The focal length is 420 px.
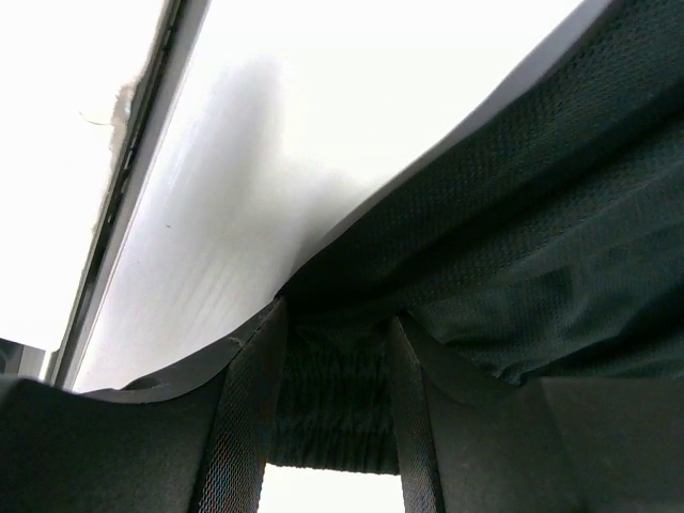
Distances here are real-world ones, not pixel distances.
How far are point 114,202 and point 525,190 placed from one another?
116mm

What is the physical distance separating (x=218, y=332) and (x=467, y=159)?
0.360ft

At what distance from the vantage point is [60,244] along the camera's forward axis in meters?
0.121

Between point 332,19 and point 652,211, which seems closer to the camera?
point 332,19

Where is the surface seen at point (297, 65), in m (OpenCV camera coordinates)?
(-0.013, -0.045, 0.100)

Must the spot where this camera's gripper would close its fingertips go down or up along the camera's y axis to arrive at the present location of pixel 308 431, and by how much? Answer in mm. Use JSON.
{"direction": "down", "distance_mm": 51}

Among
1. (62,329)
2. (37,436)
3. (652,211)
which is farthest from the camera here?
(62,329)

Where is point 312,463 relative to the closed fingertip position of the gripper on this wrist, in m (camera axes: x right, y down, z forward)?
(-0.010, 0.067, 0.021)

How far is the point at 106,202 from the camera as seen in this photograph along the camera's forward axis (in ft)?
0.383

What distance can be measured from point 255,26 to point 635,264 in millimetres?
126

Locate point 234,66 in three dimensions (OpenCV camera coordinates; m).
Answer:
(-0.028, -0.045, 0.099)

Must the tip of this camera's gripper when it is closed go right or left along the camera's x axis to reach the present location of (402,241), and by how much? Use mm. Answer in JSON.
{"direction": "right", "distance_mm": 21}

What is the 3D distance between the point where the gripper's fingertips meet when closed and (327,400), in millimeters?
39

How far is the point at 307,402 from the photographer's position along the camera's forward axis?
0.161 metres

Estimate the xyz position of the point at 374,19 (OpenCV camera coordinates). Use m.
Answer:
(0.005, -0.054, 0.095)

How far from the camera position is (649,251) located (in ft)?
0.410

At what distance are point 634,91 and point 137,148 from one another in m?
0.126

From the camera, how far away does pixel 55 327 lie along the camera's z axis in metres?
0.142

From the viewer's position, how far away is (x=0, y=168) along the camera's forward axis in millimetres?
107

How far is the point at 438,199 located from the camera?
116 millimetres

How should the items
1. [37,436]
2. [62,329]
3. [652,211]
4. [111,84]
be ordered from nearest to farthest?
[37,436] < [111,84] < [652,211] < [62,329]

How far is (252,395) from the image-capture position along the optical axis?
9.8 centimetres

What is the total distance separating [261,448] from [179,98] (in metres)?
0.091

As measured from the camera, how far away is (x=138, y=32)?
8.9 cm

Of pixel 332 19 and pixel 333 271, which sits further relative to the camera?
pixel 333 271

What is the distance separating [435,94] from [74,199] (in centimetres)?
10.0
